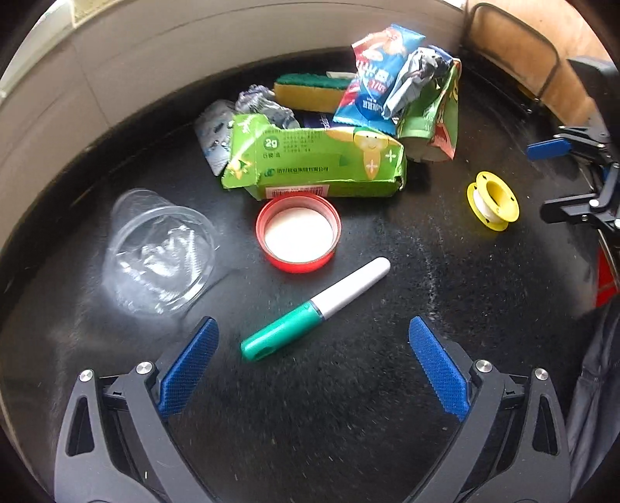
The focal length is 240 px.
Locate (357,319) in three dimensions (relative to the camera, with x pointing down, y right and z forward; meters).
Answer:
(0.036, 0.025, 0.120)

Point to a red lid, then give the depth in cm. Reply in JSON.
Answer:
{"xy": [298, 232], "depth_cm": 13.7}

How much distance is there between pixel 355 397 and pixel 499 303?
11.6 cm

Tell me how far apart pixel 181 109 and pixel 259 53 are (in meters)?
0.101

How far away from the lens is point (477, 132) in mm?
205

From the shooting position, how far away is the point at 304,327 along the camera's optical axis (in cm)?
11.1

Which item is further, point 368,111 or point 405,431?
point 368,111

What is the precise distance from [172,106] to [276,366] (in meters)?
0.237

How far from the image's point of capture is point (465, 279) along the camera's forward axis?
13.0cm

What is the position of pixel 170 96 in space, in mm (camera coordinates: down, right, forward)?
(-148, -134, 163)

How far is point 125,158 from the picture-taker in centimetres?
17.2

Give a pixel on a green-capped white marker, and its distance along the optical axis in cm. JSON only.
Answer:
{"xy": [314, 310], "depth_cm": 11.3}

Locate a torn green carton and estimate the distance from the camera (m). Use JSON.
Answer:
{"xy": [318, 163], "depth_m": 0.125}

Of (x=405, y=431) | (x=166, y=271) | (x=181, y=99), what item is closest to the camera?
(x=405, y=431)

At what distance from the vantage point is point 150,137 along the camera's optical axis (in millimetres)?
177

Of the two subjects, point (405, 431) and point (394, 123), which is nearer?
point (405, 431)

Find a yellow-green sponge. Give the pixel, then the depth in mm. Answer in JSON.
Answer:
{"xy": [310, 89], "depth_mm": 170}

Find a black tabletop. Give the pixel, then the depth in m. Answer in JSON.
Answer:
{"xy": [349, 406], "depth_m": 0.100}

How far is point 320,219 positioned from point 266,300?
56 millimetres

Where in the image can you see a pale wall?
(155,47)

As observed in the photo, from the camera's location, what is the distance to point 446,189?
16.0 centimetres

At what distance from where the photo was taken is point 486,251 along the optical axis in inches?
5.45

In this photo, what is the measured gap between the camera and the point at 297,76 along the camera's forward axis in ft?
0.567
